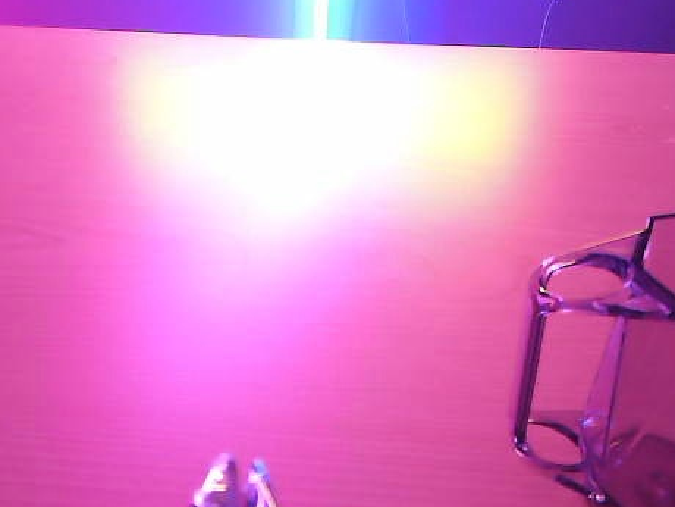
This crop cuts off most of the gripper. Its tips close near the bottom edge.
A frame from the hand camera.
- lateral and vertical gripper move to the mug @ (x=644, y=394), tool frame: 0.109 m right, 0.062 m down
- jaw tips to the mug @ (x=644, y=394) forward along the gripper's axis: 0.085 m
